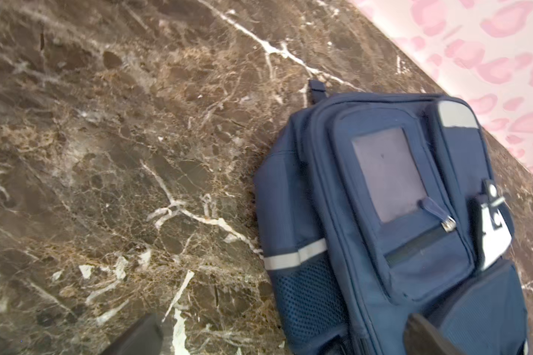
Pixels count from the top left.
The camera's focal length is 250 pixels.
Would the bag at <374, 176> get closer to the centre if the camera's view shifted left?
no
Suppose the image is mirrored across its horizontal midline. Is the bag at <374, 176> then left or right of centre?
right
